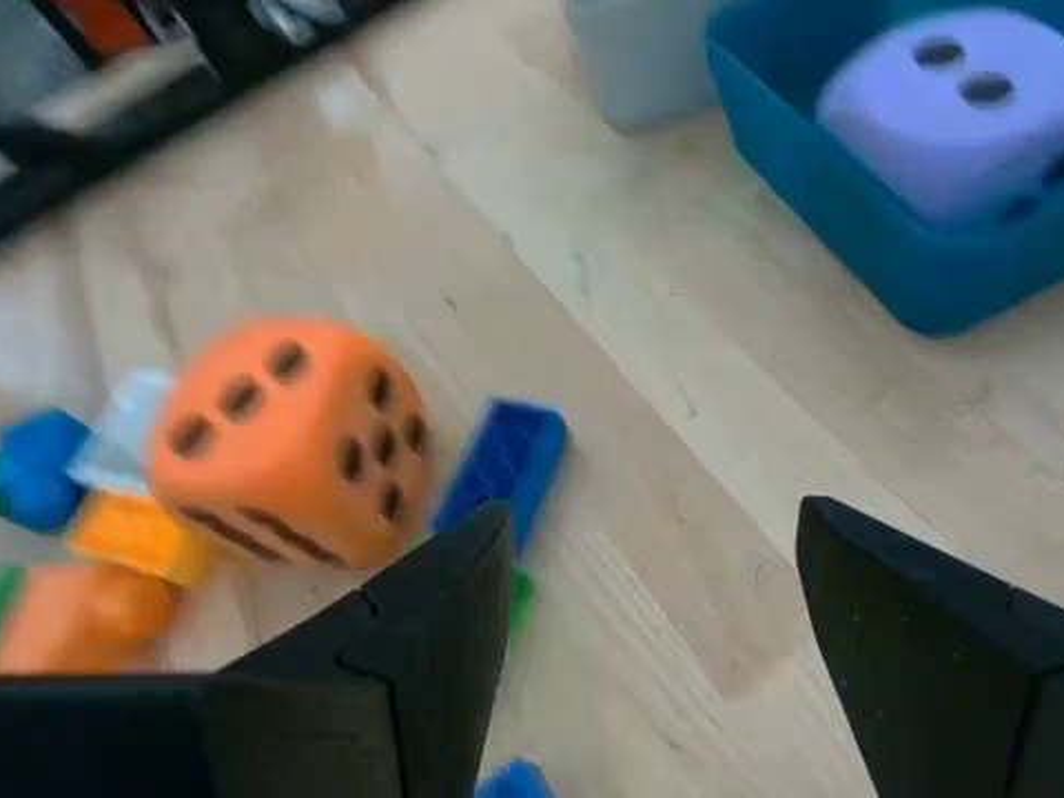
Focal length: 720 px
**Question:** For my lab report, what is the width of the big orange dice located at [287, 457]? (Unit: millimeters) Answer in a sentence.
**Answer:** The big orange dice located at [287, 457] has a width of 104mm.

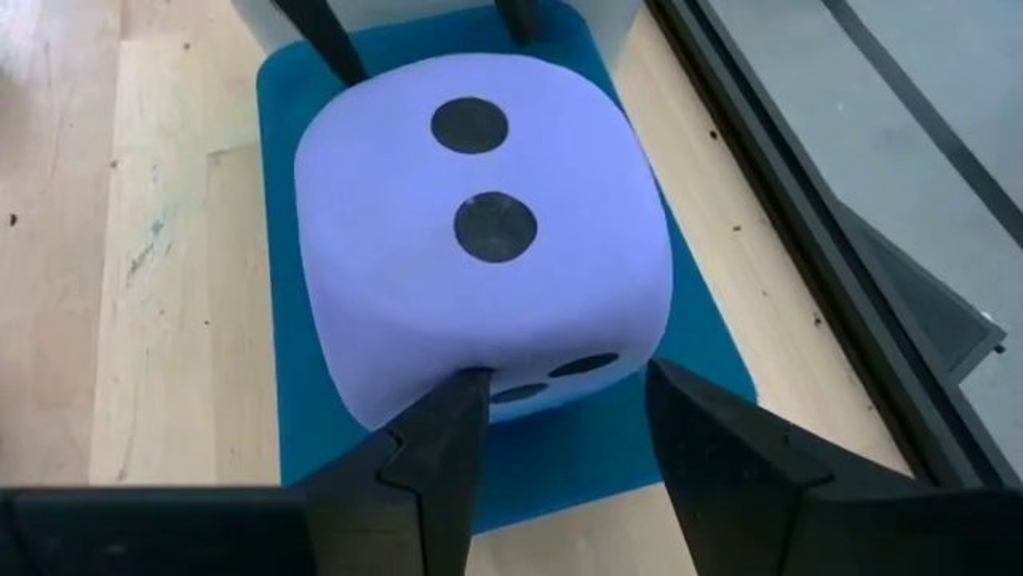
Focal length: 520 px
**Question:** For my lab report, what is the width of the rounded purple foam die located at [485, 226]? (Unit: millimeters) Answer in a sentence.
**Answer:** The rounded purple foam die located at [485, 226] has a width of 72mm.

